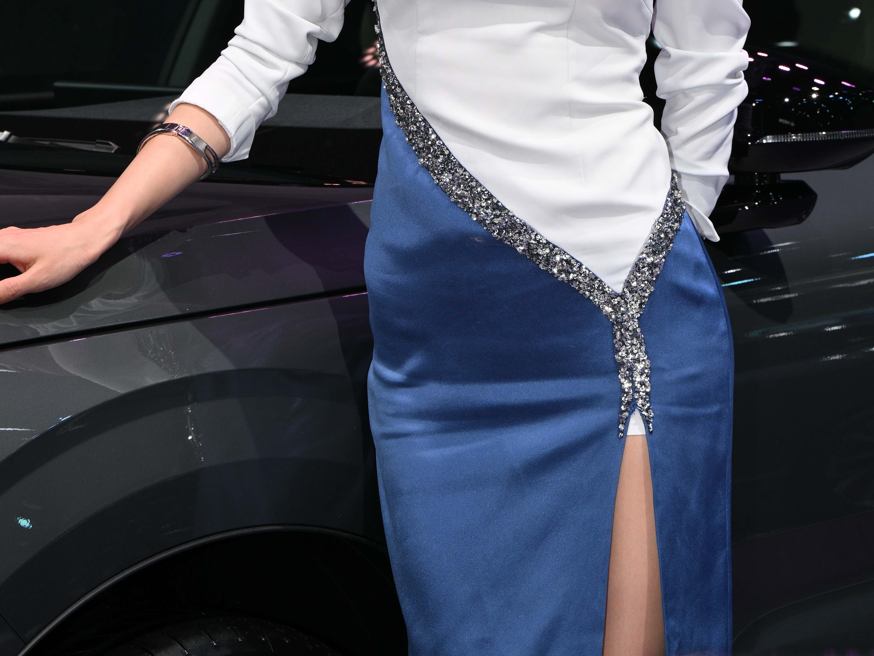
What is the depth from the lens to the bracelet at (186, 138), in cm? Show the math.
Opposite edges: (143, 136), (218, 169)
Actual size parallel to the image plane ≈ 7.0 cm
Apparent size = sqrt((218 - 143)^2 + (169 - 136)^2) = 82 px
Focal length ≈ 3540 px
Distance from the camera = focal length * actual size / apparent size = 3540 * 7.0 / 82 = 302.2 cm
